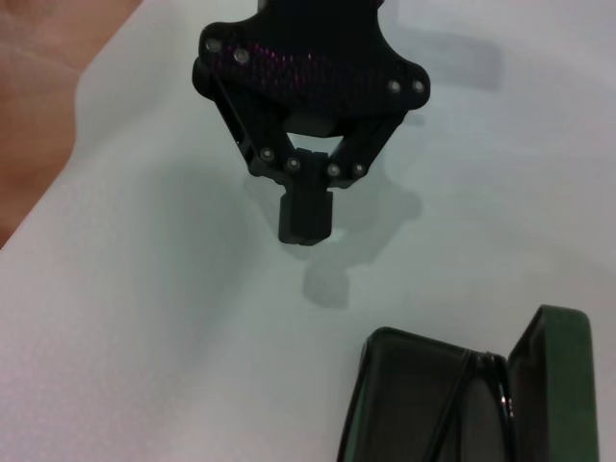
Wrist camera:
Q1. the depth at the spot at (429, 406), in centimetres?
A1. 26.4 cm.

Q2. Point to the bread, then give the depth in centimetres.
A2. This photo doesn't show any bread.

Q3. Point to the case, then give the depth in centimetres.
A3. (404, 404), 26.1 cm

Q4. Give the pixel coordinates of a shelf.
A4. There isn't a shelf in this view.

